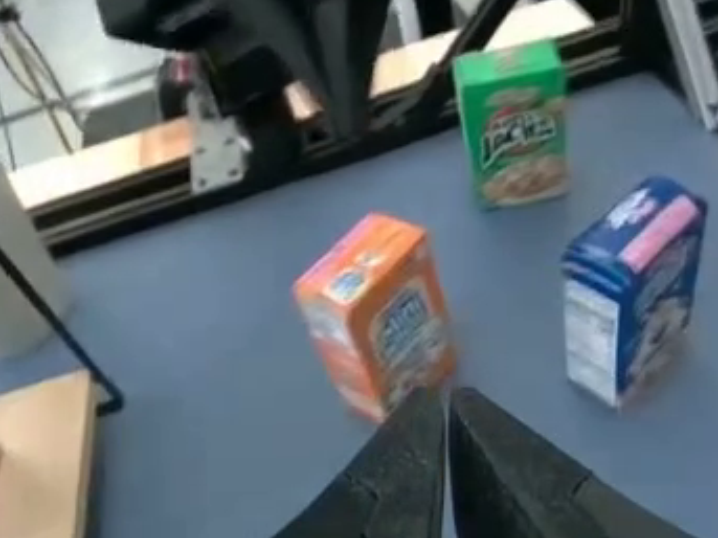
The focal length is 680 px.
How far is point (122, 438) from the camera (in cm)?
47.8
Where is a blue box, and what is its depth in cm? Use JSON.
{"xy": [631, 260], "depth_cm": 33.2}
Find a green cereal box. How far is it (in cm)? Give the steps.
Location: (509, 80)
Endpoints: (465, 134), (564, 117)
Size in the image = √((564 − 465)² + (134 − 117)²) = 100 px
Actual size ≈ 7.3 cm
Depth = focal length × actual size ÷ size in the image = 680 × 7.3 ÷ 100 = 49.6 cm
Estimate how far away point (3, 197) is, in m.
0.494
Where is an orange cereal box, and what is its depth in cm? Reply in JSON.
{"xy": [369, 289], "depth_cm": 36.1}
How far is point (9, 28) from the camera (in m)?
1.020
